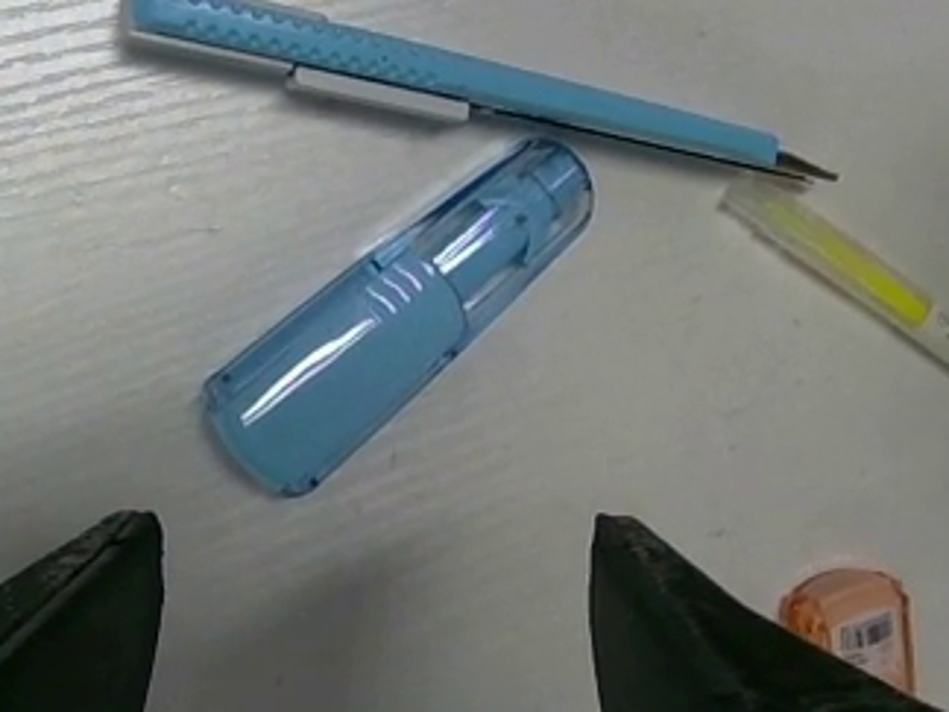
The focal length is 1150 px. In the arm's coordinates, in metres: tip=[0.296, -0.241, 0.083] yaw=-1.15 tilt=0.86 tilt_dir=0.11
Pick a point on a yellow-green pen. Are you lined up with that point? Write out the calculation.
Yellow-green pen: at (768, 209)
Where the gripper would land, going straight down: (272, 477)
Offset right in the picture ≈ 0.107 m
Offset up in the picture ≈ 0.052 m
Picture right, in the arm's axes = (cos(yaw), sin(yaw)) = (cos(-1.15), sin(-1.15)) = (0.408, -0.913)
Picture up, in the arm's axes = (-sin(yaw), cos(yaw)) = (0.913, 0.408)
Move = offset right × picture right + offset up × picture up = 0.107 × (0.408, -0.913) + 0.052 × (0.913, 0.408) = (0.091, -0.076) m
New position = tip + move = (0.296, -0.241) + (0.091, -0.076) = (0.387, -0.317) m
Distance to move = √(0.091² + (-0.076)²) = 0.119 m
Lined up (within 0.02 m)? 0.119 ≥ 0.02, so no
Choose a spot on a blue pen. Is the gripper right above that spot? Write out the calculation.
Blue pen: at (326, 60)
Where the gripper would land, going straight down: (272, 477)
Offset right in the picture ≈ 0.008 m
Offset up in the picture ≈ 0.072 m
Picture right, in the arm's axes = (cos(yaw), sin(yaw)) = (cos(-1.15), sin(-1.15)) = (0.408, -0.913)
Picture up, in the arm's axes = (-sin(yaw), cos(yaw)) = (0.913, 0.408)
Move = offset right × picture right + offset up × picture up = 0.008 × (0.408, -0.913) + 0.072 × (0.913, 0.408) = (0.069, 0.022) m
New position = tip + move = (0.296, -0.241) + (0.069, 0.022) = (0.365, -0.219) m
Distance to move = √(0.069² + 0.022²) = 0.072 m
Lined up (within 0.02 m)? 0.072 ≥ 0.02, so no
